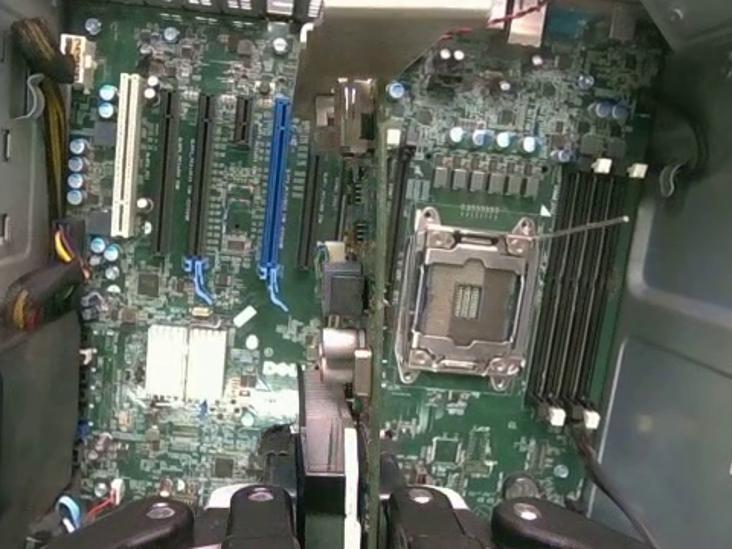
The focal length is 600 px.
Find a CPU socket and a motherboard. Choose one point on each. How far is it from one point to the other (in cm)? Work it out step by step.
CPU socket: at (468, 279), depth ~ 34.2 cm
Motherboard: at (231, 226), depth ~ 33.6 cm
Difference in the image plane ~ 13.8 cm
Depth difference = 34.2 - 33.6 = 0.6 cm
Distance = sqrt(difference in the image plane**2 + depth difference**2) = sqrt(13.8**2 + 0.6**2) = 13.8 cm
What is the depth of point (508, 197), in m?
0.338
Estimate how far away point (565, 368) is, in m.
0.352
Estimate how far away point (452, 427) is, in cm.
35.8
